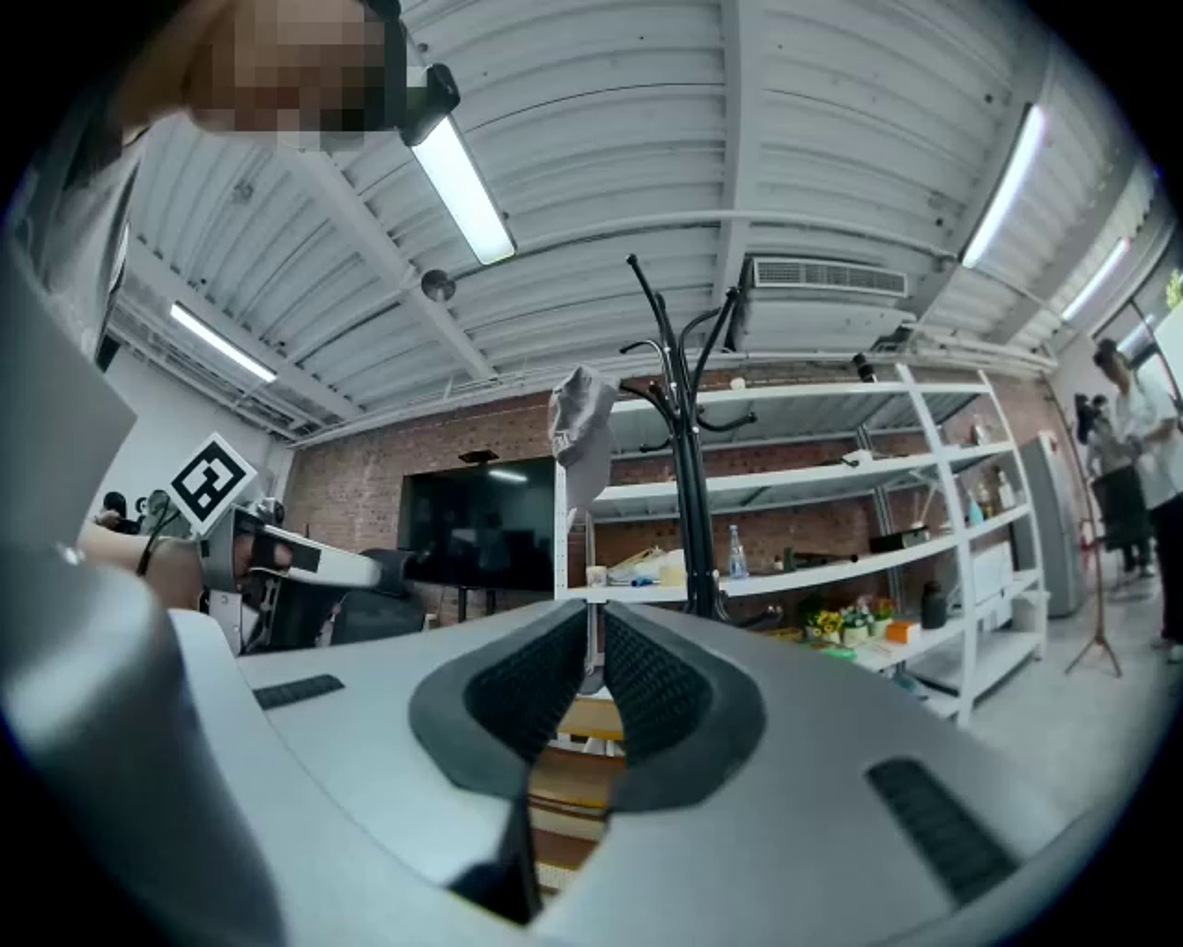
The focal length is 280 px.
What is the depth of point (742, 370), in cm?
194.8
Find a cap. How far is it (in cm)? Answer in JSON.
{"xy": [583, 417], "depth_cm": 47.6}
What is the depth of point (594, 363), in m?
2.10
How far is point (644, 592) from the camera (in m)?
0.99
